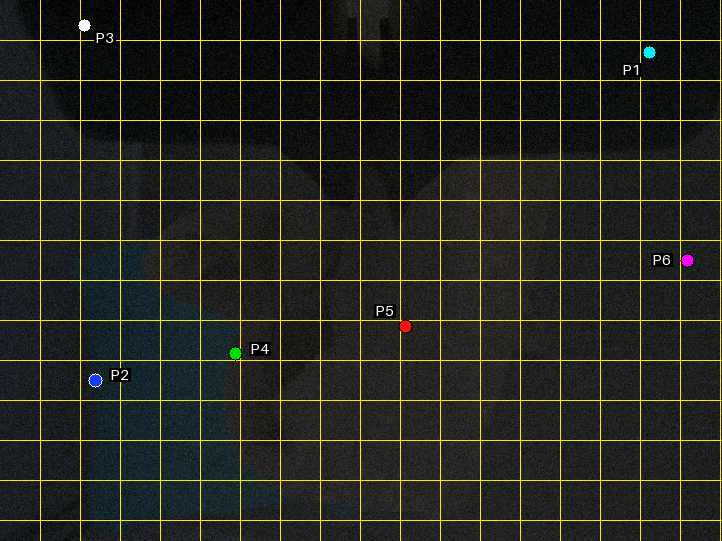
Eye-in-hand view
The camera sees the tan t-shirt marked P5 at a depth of 4.4 inches.
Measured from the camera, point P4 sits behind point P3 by 3.1 inches.
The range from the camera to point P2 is 13.7 inches.
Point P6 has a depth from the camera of 11.0 inches.
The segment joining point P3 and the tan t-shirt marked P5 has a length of 3.7 inches.
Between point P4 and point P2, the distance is 12.1 inches.
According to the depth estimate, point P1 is 1.2 inches from the camera.
